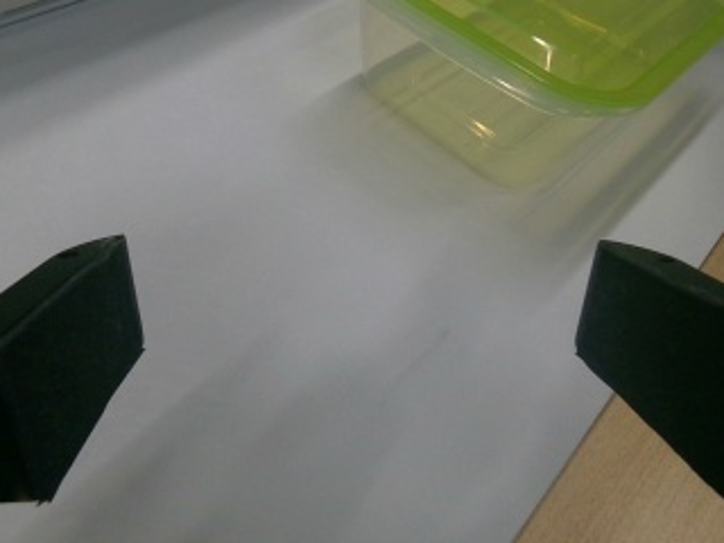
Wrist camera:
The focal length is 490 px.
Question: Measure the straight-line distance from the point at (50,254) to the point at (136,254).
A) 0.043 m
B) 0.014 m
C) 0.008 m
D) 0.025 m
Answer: D)

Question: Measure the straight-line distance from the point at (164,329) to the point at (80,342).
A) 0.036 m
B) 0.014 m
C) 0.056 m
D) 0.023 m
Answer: C)

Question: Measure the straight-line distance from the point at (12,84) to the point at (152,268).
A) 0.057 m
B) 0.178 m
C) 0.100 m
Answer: C)

